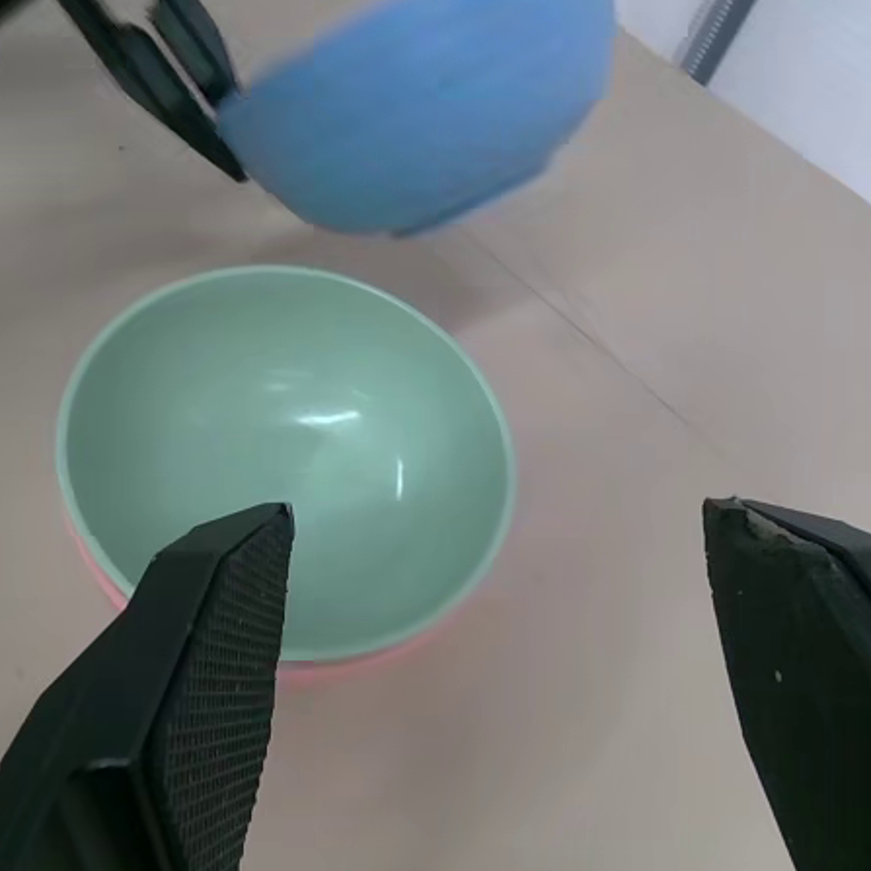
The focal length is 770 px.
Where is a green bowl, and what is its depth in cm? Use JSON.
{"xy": [250, 384], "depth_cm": 27.6}
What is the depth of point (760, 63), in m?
0.732
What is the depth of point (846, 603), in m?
0.069
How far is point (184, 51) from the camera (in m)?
0.262
